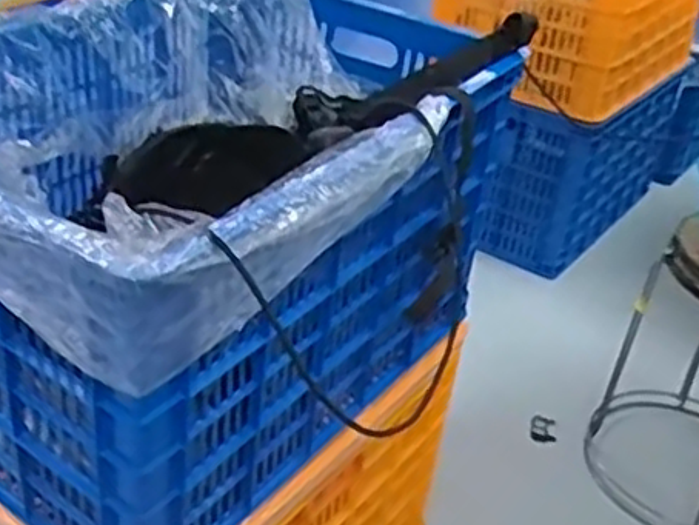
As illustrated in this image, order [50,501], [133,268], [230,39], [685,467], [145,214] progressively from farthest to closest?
[685,467], [230,39], [50,501], [145,214], [133,268]

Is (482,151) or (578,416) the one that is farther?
(578,416)

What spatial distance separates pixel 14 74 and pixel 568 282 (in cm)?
205.0

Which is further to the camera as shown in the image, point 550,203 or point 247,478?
point 550,203

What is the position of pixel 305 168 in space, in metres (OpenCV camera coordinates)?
(-0.038, -0.080, 0.779)

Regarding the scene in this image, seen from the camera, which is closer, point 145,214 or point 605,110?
point 145,214

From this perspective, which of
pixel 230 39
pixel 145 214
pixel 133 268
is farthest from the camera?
pixel 230 39

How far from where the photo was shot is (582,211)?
214.9 cm

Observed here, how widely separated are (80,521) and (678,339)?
1227mm

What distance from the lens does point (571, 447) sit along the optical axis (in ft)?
5.775

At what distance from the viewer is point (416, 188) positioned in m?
0.998

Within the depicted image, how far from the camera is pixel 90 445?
2.666 ft

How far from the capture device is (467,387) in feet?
9.213

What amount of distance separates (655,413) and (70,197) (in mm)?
1113

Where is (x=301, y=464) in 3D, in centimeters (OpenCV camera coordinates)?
(-5.6, 22.9, 105.4)

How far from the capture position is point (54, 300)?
724 millimetres

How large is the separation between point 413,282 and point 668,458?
2.666 ft

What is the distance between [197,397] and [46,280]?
0.171 meters

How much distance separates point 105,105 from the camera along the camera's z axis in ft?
3.714

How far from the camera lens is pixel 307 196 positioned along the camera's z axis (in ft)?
2.513

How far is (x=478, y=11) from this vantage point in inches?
76.69

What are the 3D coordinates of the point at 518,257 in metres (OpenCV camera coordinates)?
(0.385, -0.012, 2.158)

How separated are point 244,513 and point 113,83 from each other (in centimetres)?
54.3
